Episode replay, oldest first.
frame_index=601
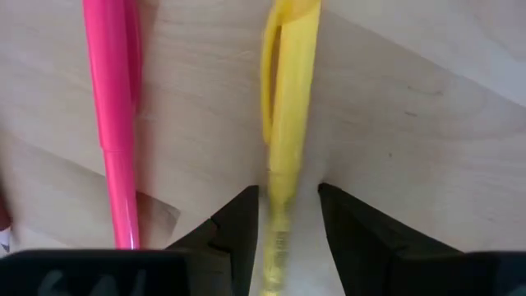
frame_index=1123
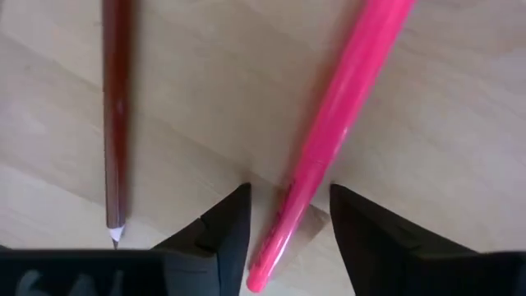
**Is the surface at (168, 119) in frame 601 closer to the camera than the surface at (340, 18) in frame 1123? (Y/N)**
N.

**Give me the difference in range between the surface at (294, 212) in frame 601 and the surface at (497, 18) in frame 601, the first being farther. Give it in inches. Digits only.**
1.3

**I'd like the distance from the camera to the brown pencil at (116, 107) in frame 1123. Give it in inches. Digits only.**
3.6

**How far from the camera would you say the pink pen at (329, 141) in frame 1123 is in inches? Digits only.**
3.3

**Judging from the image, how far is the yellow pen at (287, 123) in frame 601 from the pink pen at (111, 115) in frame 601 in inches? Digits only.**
2.5

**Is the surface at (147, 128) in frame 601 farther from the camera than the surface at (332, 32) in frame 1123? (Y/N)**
Y.

